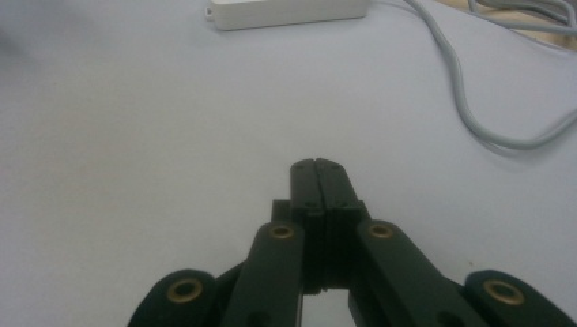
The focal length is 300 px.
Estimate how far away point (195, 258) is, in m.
0.173
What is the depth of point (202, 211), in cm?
19.0
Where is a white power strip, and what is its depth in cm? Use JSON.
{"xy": [234, 14], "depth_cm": 29.3}
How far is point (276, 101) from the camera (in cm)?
24.9
